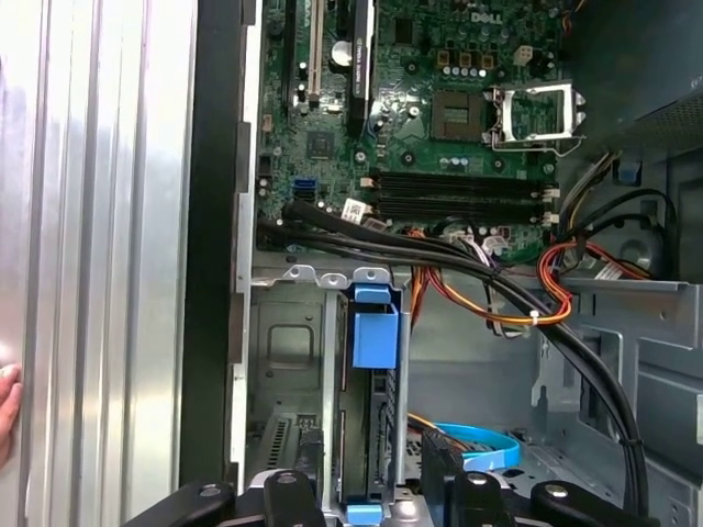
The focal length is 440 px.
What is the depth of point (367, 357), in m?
0.212
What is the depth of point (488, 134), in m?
0.357
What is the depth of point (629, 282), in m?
0.266
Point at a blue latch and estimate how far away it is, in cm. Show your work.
Pixel: (377, 321)
Endpoints: (375, 286), (375, 368)
Size in the image = 368 - 286 = 82 px
True size ≈ 4.1 cm
Distance = focal length · true size / size in the image = 440 · 4.1 / 82 = 22.0 cm
